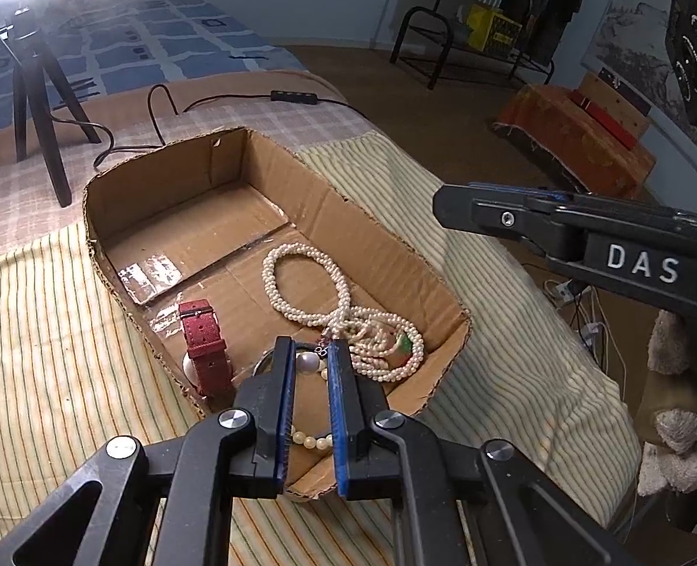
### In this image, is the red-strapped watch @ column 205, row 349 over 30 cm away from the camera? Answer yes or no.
no

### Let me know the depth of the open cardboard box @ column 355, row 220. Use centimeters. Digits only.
28

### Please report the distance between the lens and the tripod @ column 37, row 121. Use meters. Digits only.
0.22

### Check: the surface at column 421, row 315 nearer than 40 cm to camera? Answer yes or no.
yes

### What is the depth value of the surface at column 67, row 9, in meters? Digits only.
0.53

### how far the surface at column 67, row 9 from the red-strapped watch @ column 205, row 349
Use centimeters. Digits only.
107

